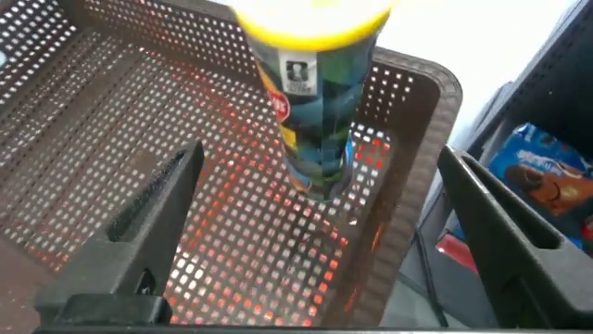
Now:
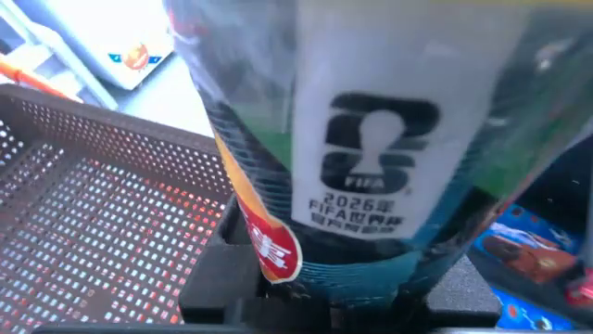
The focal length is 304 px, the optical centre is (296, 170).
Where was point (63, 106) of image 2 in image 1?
out of view
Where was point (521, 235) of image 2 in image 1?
[547, 162]
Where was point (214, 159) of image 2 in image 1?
hidden
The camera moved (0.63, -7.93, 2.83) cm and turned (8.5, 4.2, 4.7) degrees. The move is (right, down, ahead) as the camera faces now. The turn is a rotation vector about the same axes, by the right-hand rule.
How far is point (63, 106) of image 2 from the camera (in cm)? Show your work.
In image 1: out of view, so can't triangulate
Estimated depth ≈ 35.5 cm
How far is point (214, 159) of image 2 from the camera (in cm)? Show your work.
In image 1: hidden, so can't triangulate
Estimated depth ≈ 30.6 cm
